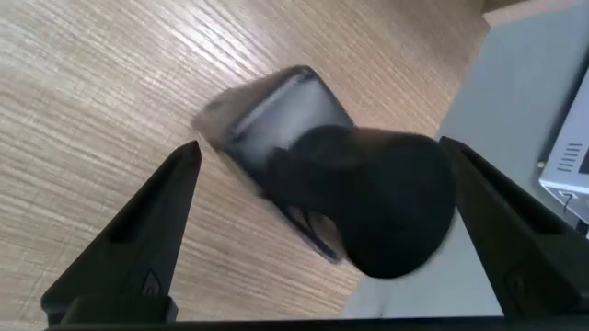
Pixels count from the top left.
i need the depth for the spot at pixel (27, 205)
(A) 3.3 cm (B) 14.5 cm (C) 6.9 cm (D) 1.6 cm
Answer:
(B) 14.5 cm
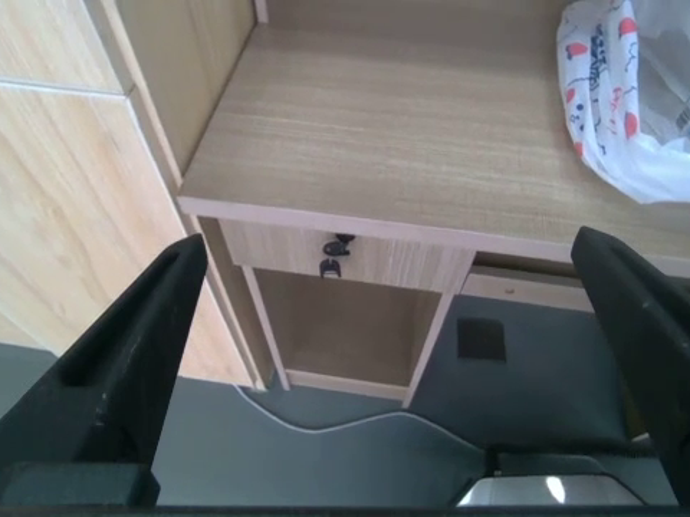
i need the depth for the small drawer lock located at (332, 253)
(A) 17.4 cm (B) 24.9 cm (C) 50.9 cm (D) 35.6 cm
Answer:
(C) 50.9 cm
